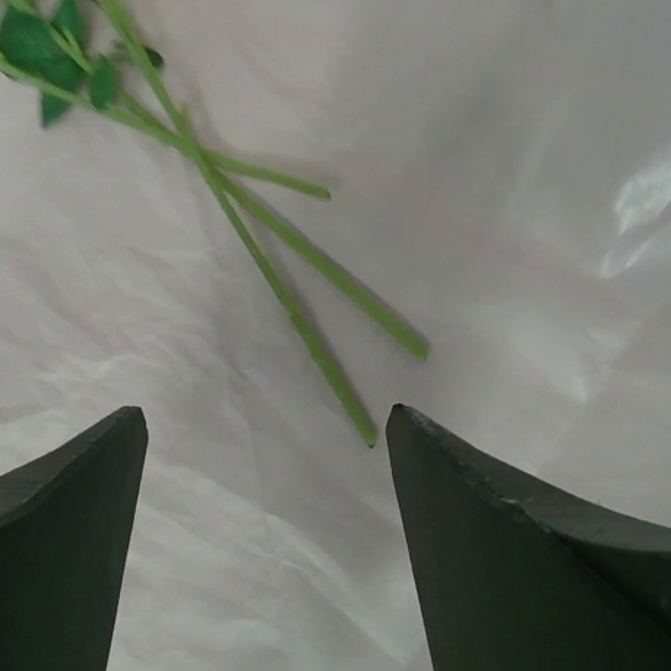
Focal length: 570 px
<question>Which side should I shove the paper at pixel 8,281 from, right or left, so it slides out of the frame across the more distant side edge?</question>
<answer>Left.</answer>
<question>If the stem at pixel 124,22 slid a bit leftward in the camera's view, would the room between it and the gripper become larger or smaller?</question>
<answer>Larger.</answer>
